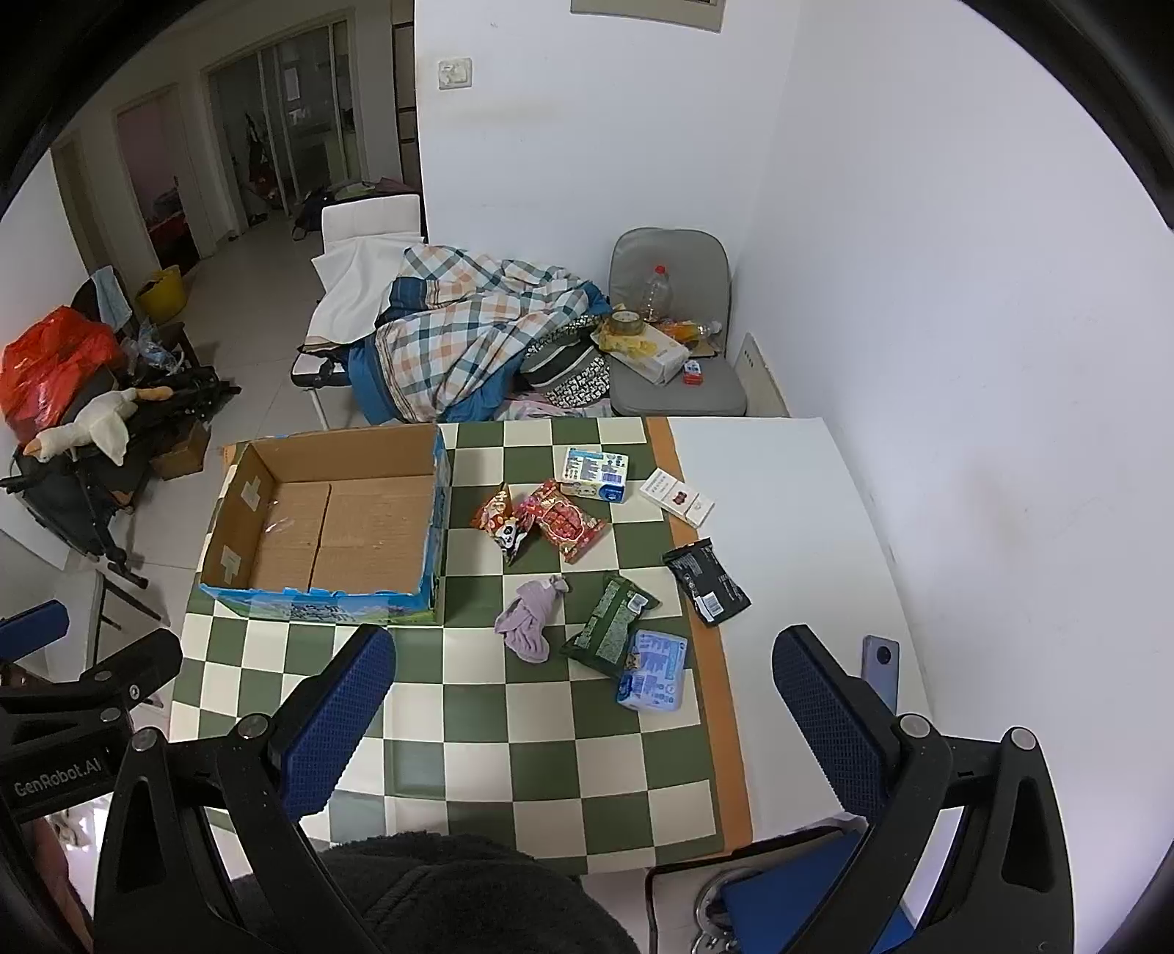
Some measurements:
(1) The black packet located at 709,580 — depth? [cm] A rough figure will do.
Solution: 59 cm
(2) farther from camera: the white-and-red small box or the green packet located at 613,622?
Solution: The white-and-red small box
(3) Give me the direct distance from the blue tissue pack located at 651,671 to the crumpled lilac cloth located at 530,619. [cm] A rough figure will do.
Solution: 15 cm
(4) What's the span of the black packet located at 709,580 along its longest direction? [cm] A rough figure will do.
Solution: 12 cm
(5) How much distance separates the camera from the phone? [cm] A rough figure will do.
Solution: 52 cm
